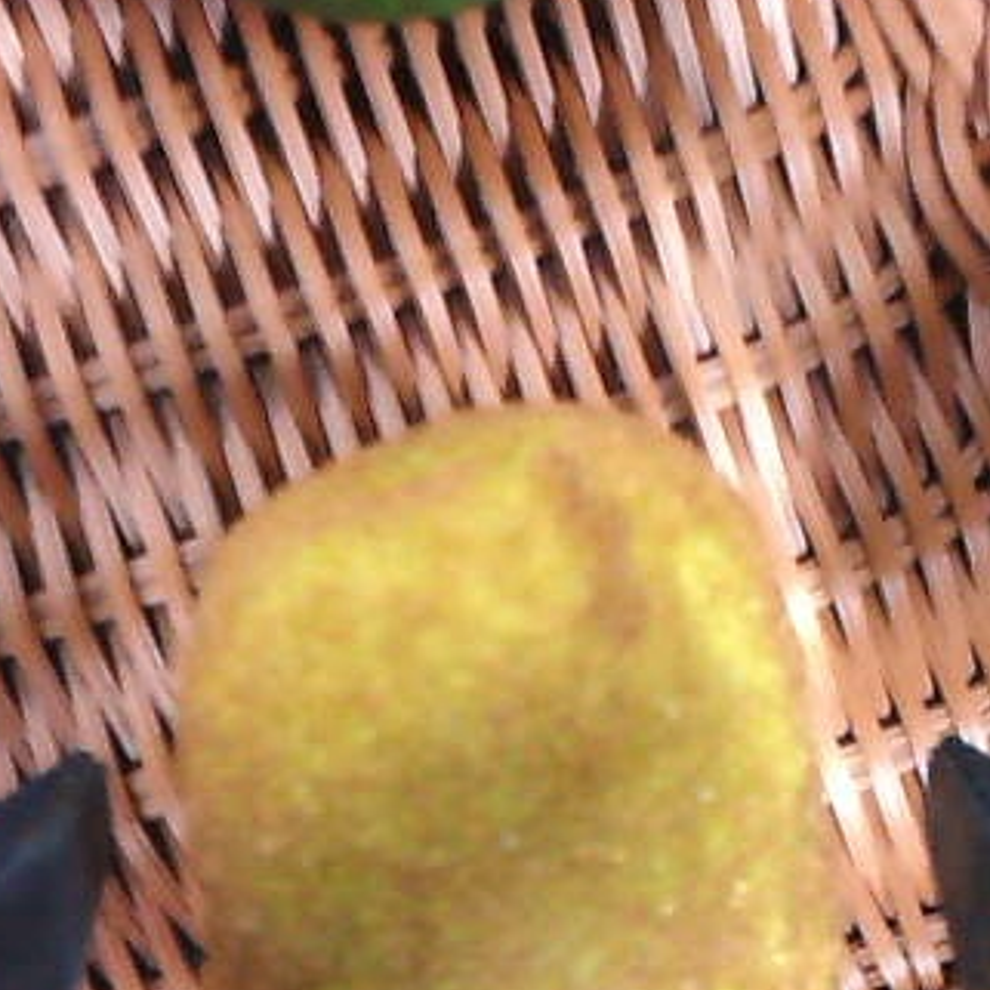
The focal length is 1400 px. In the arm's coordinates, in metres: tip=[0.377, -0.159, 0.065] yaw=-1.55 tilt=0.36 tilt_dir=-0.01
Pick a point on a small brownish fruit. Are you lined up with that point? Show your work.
Small brownish fruit: pixel (516, 803)
Where the gripper would land: (533, 785)
Offset right in the picture ≈ -0.002 m
Offset up in the picture ≈ 0.004 m
Picture right, in the arm's axes = (cos(yaw), sin(yaw)) = (cos(-1.55), sin(-1.55)) = (0.021, -1.000)
Picture up, in the arm's axes = (-sin(yaw), cos(yaw)) = (1.000, 0.021)
Move = offset right × picture right + offset up × picture up = -0.002 × (0.021, -1.000) + 0.004 × (1.000, 0.021) = (0.004, 0.002) m
New position = tip + move = (0.377, -0.159) + (0.004, 0.002) = (0.381, -0.157) m
Length of the move = √(0.004² + 0.002²) = 0.004 m
Lined up (within 0.02 m)? 0.004 < 0.02, so yes
